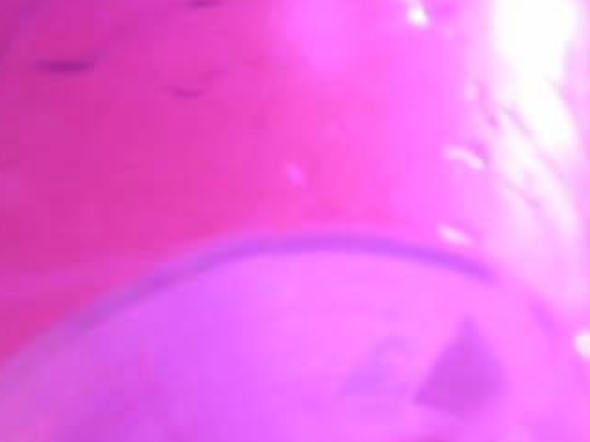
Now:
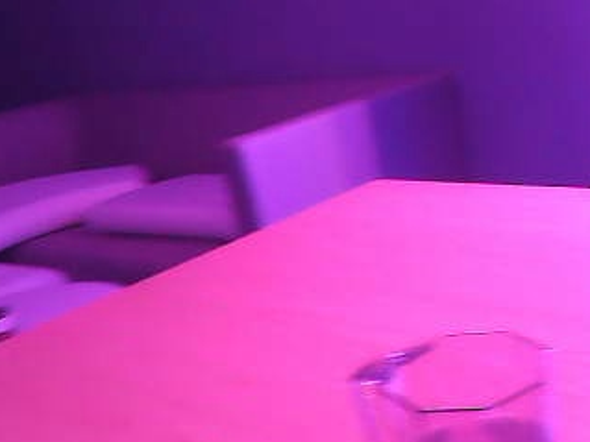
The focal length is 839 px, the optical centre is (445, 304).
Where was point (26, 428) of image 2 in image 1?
out of view
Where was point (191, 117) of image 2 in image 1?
out of view
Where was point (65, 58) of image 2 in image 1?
out of view
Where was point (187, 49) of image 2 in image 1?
out of view
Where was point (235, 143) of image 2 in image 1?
out of view
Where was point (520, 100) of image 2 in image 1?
out of view
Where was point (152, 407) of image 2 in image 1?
out of view
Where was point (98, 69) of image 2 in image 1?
out of view
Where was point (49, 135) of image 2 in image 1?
out of view
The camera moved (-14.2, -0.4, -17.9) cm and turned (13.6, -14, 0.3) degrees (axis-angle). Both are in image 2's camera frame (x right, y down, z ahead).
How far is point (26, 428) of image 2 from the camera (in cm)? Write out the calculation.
Match in image 1: out of view, so can't triangulate
Estimated depth ≈ 63.2 cm
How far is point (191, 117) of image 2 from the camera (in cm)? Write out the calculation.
Match in image 1: out of view, so can't triangulate
Estimated depth ≈ 250.1 cm
